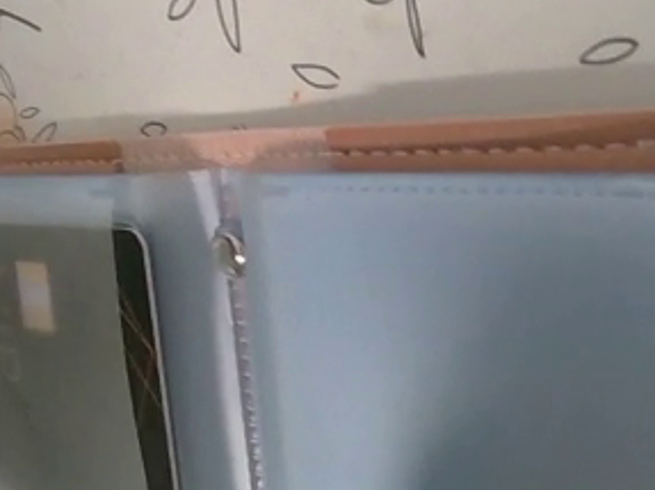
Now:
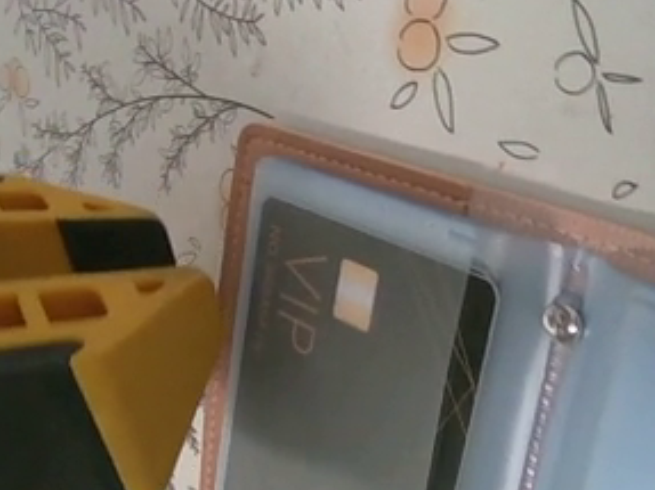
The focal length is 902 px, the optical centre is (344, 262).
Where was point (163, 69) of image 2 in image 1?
out of view
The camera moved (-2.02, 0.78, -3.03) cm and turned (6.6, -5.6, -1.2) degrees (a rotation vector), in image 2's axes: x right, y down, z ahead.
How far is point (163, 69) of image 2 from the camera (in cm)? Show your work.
In image 1: out of view, so can't triangulate
Depth by eye ≈ 21.2 cm
